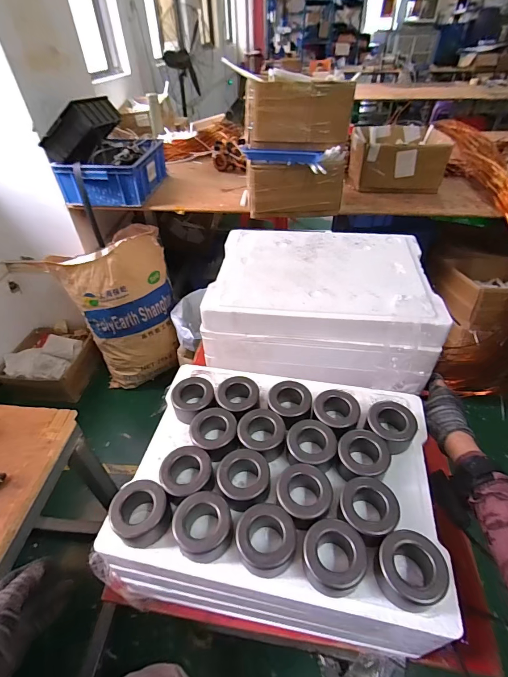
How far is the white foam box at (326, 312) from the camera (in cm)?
64.0
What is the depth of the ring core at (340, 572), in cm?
35.0
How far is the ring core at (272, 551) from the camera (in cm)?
36.3
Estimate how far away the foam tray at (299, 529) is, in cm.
42.3
